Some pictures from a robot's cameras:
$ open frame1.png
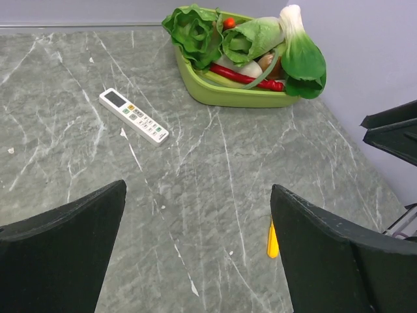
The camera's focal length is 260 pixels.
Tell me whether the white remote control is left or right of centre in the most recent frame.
Left.
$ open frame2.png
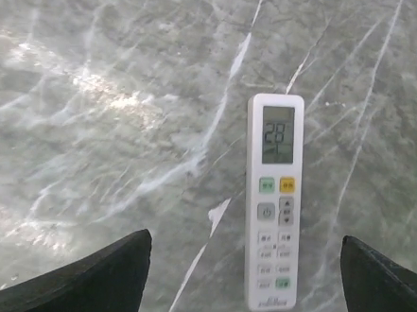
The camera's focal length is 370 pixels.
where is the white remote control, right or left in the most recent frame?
Right.
